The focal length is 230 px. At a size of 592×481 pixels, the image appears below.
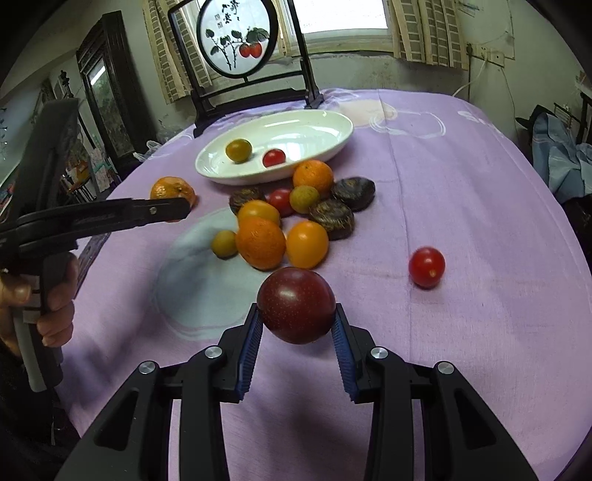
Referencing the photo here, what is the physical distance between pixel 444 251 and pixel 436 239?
15 mm

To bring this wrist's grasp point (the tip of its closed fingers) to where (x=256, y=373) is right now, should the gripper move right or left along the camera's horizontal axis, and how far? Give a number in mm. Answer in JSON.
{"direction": "left", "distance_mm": 29}

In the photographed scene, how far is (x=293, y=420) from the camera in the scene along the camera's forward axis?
11.4cm

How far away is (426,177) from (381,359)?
0.243 metres

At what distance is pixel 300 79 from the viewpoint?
3.053ft

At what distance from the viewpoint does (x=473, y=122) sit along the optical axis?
31.0cm

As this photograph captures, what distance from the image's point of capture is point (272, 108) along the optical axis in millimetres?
531

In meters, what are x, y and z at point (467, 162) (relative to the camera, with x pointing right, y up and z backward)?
(0.240, 0.126, -0.236)

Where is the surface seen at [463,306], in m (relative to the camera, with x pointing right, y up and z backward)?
(0.123, -0.041, -0.133)

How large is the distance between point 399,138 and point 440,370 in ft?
1.131

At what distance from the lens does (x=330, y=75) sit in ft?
2.869

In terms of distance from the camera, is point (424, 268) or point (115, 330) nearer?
point (424, 268)

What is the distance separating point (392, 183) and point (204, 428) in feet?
0.890

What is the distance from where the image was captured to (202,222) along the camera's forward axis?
26.7 cm

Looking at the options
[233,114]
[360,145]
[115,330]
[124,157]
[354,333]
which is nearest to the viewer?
[354,333]

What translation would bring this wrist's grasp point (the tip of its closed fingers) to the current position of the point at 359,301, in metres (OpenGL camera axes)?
(0.045, 0.000, -0.032)

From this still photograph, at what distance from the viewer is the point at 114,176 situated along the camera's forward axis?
55.04 inches

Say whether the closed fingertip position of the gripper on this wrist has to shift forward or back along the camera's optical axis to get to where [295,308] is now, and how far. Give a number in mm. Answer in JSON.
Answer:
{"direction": "back", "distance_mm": 27}

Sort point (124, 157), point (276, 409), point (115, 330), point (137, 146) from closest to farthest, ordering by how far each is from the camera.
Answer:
1. point (276, 409)
2. point (115, 330)
3. point (137, 146)
4. point (124, 157)

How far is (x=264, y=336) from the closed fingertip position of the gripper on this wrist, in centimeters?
4.5

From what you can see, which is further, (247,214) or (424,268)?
(247,214)

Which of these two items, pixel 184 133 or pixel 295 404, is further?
pixel 184 133

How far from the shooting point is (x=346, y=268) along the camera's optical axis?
0.182 m

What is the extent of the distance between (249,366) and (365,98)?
0.581m

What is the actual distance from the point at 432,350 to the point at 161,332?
22.0 centimetres

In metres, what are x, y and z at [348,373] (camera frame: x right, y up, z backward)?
(0.020, -0.047, -0.077)

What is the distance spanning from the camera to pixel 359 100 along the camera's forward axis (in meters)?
0.444
